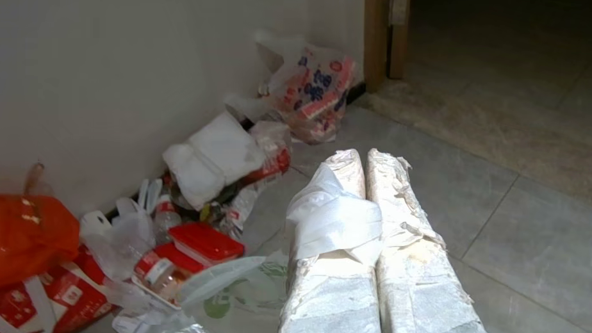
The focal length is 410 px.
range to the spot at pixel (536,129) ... 1.267 meters
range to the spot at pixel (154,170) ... 1.164 meters
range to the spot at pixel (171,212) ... 1.071 meters
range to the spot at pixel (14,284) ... 0.765 meters
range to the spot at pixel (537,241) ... 0.958 meters
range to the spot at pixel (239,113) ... 1.258 meters
